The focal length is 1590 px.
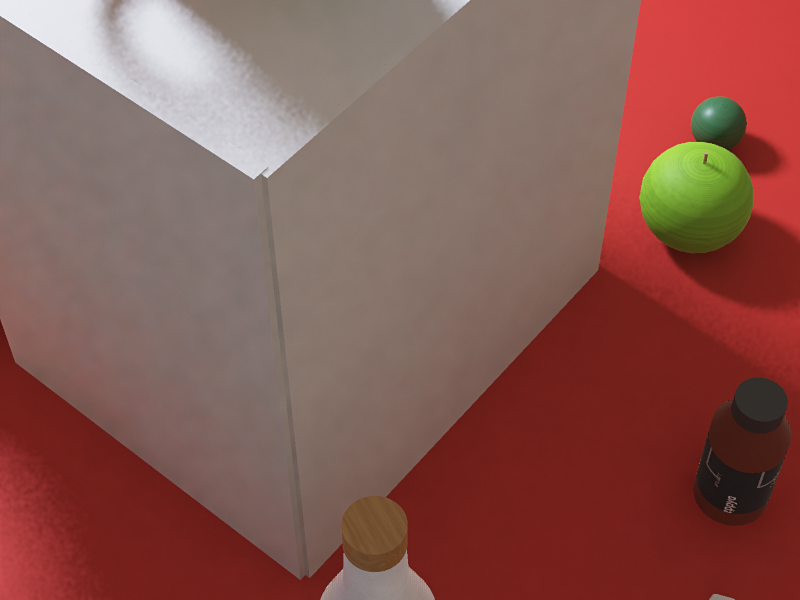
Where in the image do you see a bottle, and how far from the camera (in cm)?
[743,453], 91.7 cm

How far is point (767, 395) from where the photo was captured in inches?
35.74

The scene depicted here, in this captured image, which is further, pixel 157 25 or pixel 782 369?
pixel 782 369

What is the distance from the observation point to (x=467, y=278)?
907 millimetres

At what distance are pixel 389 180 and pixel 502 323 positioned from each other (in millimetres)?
257

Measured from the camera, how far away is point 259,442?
854 millimetres

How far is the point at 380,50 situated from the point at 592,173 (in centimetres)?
30.5

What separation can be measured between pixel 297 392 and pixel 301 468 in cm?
7.1

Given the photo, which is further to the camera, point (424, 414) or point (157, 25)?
point (424, 414)

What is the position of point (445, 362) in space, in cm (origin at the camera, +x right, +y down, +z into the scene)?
(2.7, 3.7, 95.0)

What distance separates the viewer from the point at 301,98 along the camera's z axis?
2.266 ft

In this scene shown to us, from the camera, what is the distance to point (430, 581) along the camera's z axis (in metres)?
0.956

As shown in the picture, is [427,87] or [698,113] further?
[698,113]

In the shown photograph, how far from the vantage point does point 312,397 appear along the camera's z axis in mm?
820

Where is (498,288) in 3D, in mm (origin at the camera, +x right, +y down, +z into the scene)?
(59, -7, 957)

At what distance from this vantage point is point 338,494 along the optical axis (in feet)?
3.027

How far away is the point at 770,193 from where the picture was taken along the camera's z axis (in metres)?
1.137

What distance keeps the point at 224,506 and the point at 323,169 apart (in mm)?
327
